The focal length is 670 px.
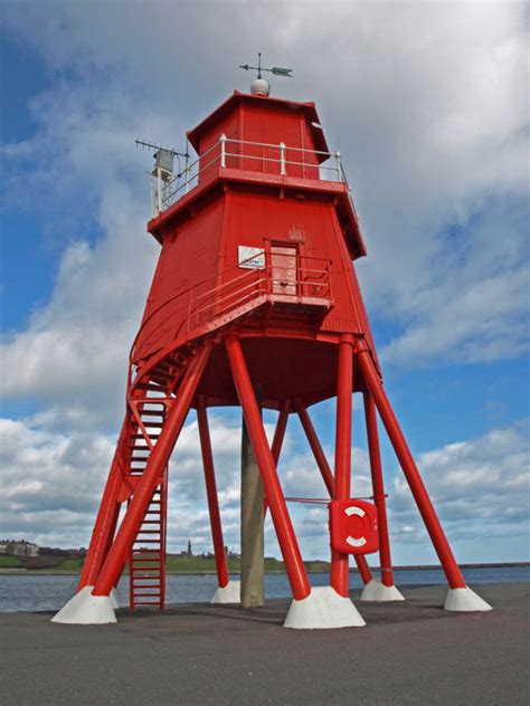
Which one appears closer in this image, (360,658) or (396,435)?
(360,658)

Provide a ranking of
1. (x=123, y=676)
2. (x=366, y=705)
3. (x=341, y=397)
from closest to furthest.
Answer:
1. (x=366, y=705)
2. (x=123, y=676)
3. (x=341, y=397)

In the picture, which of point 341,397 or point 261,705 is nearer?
point 261,705

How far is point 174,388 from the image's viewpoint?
19.3m

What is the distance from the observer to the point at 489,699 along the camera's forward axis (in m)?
7.06

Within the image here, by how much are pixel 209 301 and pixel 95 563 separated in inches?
287

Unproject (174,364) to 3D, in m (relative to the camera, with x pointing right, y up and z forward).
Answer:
(-2.40, -0.31, 18.02)

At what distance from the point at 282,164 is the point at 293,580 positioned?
10940 mm

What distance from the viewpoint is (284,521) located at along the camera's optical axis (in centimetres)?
1423

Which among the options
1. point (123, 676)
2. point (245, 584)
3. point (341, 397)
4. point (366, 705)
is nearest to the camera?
point (366, 705)

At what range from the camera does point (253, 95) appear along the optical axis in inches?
853

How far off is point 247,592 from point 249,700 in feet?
43.5

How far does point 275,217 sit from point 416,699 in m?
13.8

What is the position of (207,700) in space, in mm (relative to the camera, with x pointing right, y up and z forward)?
(-607, -3672, 7109)

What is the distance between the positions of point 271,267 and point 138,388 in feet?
17.2

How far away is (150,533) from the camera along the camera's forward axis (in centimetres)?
1883

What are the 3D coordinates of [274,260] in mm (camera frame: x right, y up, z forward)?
(259, 2514, 18375)

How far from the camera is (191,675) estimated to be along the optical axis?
27.8ft

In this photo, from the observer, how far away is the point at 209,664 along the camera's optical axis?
923 cm

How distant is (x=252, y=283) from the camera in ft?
57.0

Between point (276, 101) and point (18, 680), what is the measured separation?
18.2 meters

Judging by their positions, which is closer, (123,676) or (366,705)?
(366,705)

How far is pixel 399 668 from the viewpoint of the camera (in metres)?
8.80
